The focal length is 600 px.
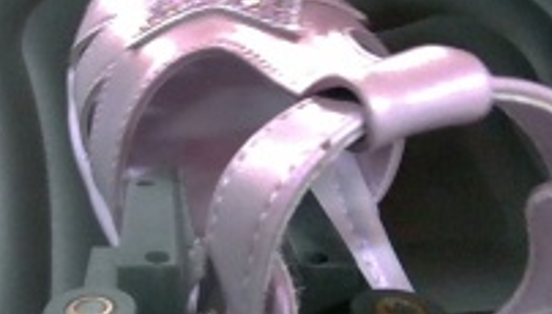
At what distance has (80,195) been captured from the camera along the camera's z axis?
14.7 cm

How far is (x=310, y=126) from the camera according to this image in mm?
80

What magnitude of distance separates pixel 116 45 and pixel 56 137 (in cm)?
4.7

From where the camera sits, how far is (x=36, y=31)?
17.5 centimetres

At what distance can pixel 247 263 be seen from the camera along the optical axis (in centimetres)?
7.8

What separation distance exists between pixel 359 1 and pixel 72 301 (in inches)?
7.01

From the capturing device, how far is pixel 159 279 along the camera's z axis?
0.08 meters

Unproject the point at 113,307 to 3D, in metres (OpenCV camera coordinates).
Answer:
(-0.020, 0.019, 0.071)

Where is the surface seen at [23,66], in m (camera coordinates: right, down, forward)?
(-0.075, -0.027, 0.167)

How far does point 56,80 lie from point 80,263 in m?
0.06

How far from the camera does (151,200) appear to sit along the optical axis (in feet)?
0.34

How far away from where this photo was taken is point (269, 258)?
0.255 ft

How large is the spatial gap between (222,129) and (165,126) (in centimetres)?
1.3

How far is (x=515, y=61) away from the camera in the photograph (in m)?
0.22

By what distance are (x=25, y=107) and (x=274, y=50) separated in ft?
0.31

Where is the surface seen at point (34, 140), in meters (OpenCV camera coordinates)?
(-0.066, -0.005, 0.153)

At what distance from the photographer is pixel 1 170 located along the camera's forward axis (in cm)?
14.5

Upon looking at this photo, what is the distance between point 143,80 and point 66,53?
0.259 ft
